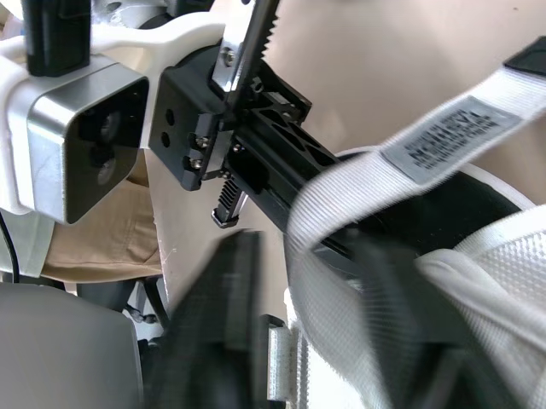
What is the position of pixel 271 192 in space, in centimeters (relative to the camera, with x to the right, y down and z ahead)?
(0.0, -0.4, 11.6)

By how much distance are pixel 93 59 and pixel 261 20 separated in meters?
0.050

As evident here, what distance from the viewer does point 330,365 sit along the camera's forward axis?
92 millimetres

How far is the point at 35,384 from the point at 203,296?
24.3 centimetres

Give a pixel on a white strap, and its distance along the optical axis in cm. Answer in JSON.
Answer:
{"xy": [355, 195], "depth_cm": 9.4}

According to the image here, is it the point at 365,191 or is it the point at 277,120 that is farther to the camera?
the point at 277,120

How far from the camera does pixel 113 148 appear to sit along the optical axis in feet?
0.340

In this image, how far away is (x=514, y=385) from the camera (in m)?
0.065

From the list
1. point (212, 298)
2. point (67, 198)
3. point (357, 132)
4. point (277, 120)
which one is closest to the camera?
point (212, 298)

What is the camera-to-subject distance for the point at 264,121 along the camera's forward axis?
119mm

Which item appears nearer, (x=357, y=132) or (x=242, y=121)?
(x=242, y=121)

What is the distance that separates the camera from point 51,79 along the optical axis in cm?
8.4

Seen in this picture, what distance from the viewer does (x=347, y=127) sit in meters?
0.176

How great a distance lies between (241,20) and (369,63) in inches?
3.73

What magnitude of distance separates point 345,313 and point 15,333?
25.4 cm

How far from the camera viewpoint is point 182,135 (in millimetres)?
119

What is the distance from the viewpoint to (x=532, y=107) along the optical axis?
10.3 cm

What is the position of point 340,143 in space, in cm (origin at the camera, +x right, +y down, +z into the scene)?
(3.6, -3.2, 17.8)
